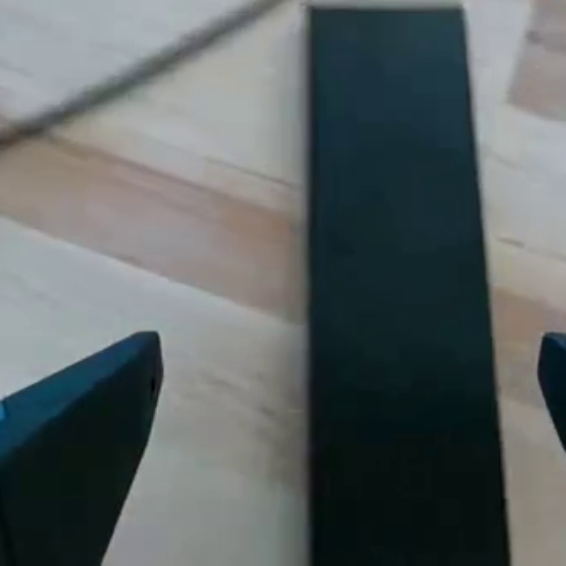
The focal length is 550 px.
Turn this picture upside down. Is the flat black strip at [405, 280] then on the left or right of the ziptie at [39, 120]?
Left.
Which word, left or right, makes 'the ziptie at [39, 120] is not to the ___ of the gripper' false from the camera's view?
Left.
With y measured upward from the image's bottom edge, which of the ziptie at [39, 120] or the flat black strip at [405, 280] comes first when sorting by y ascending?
The flat black strip.
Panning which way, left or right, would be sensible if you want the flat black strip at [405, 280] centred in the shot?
Right.
